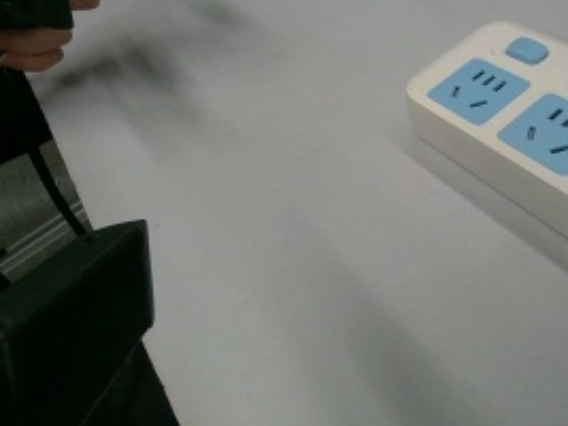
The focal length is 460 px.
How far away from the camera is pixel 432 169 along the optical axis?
0.224 meters

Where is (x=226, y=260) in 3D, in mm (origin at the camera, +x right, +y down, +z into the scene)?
(-28, 24, 237)

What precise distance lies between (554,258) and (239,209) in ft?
0.506

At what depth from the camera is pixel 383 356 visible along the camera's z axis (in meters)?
0.182

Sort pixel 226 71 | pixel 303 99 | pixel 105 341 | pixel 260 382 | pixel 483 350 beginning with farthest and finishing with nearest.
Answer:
pixel 226 71, pixel 303 99, pixel 260 382, pixel 483 350, pixel 105 341

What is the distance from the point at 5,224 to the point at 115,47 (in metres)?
1.409

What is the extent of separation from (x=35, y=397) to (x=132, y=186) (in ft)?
0.797

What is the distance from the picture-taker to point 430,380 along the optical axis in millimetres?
171

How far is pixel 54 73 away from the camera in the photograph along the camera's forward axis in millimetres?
422

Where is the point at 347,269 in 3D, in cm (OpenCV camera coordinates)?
(2.9, 2.6, 21.0)

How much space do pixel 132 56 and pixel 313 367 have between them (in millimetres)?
311

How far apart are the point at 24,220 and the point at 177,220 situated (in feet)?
4.960

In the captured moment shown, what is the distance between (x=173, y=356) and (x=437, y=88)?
0.574 ft

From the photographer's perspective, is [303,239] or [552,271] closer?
[552,271]

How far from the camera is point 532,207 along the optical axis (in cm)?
18.5

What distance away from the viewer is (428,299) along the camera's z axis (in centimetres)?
18.8

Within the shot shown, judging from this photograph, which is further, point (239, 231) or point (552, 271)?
point (239, 231)

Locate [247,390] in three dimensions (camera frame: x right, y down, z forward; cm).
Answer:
(-1.4, 7.3, 19.5)

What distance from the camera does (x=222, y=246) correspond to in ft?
0.800

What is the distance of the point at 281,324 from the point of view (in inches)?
8.12

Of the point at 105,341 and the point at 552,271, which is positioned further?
the point at 552,271

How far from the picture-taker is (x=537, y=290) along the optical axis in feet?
0.571

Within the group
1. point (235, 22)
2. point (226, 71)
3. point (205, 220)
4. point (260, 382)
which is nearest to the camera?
point (260, 382)
